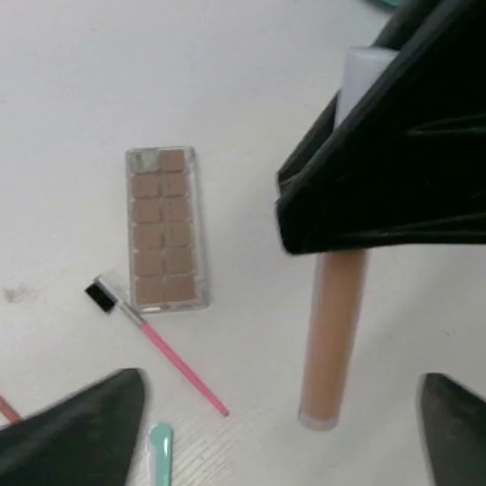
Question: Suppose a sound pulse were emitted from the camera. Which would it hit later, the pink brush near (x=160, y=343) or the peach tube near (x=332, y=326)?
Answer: the pink brush

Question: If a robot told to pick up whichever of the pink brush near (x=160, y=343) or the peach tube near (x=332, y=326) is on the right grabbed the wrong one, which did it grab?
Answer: the pink brush

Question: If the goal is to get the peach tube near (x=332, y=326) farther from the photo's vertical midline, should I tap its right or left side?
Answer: left

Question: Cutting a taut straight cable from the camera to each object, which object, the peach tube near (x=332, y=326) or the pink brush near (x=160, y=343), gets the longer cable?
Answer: the pink brush

